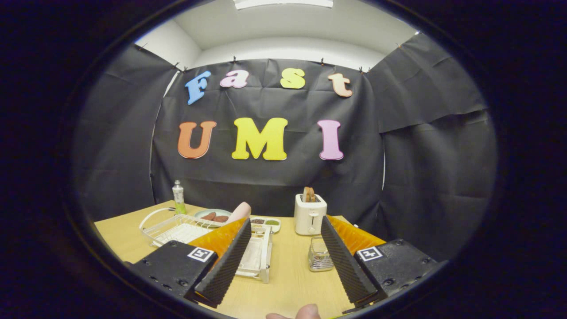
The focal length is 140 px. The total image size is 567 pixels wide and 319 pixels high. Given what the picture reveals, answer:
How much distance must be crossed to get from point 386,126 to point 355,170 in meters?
0.47

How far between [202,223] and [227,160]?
0.50 metres

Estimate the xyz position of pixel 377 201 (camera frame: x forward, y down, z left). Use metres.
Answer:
(0.892, 0.340, -0.682)

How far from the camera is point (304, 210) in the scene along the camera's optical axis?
0.53m

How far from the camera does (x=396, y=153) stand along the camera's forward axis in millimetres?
762

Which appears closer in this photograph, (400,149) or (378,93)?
(400,149)

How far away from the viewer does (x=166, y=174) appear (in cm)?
79.4

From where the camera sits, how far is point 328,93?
0.95 metres

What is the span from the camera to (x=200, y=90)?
84.7 centimetres

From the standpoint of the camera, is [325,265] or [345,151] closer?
[325,265]

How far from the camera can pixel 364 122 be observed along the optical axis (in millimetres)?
933

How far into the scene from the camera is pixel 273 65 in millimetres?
916

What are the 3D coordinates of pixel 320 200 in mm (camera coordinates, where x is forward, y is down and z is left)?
(576, 180, -139)

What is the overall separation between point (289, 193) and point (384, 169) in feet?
2.42

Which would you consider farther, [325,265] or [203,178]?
[203,178]

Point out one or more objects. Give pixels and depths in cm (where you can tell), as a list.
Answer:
- wooden table (288, 283)
- small white tray (266, 223): 62.7 cm
- clear bottle (178, 198)
- white toaster (310, 214): 51.8 cm
- white wire dish rack (176, 228)
- small shiny metal basket (320, 254): 27.0 cm

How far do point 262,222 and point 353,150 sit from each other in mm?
796

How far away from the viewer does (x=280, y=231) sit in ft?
1.83
